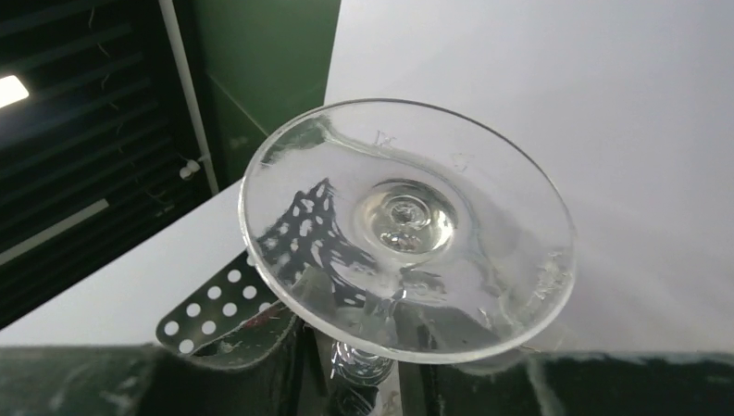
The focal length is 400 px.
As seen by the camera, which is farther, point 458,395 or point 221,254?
point 221,254

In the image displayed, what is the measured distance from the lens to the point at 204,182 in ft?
8.480

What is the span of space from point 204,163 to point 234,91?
2.468ft

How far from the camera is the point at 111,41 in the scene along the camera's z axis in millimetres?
1731

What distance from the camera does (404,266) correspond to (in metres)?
0.114

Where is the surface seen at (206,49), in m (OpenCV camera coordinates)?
(-0.697, -0.688, 1.755)

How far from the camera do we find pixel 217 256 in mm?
894

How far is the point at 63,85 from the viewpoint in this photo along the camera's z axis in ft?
5.442

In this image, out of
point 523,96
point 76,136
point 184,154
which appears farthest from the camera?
point 184,154

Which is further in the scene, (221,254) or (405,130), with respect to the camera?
(221,254)

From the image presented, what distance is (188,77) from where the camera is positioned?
1.891 m

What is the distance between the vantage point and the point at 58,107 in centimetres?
168.9

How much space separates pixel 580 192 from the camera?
2.206 feet

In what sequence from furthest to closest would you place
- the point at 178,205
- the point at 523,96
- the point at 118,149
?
the point at 178,205, the point at 118,149, the point at 523,96

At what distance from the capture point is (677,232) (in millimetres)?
590

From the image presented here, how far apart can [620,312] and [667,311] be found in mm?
88

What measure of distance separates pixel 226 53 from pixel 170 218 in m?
1.369

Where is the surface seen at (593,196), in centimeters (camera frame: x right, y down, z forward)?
(38.0, -1.8, 66.1)

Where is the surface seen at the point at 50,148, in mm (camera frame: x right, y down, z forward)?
(-1383, -258, 1756)

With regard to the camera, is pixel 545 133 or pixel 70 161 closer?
pixel 545 133

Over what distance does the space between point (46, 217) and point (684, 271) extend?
2411mm

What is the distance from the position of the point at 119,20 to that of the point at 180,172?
34.99 inches

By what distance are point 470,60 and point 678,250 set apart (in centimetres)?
44.7
